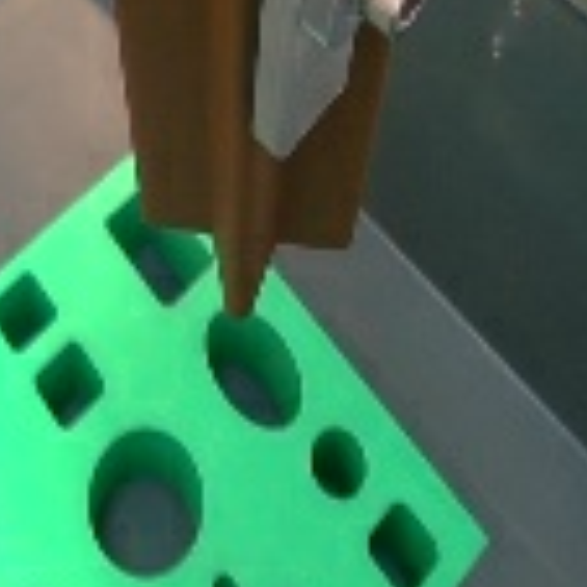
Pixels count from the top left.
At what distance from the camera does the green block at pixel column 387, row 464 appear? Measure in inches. around 15.8 in
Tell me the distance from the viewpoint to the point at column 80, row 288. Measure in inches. around 16.0 in
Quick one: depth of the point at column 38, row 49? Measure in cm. around 52.2 cm
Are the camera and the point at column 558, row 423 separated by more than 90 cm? no
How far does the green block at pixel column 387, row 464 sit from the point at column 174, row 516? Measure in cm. around 10.9 cm
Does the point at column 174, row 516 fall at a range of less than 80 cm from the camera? yes
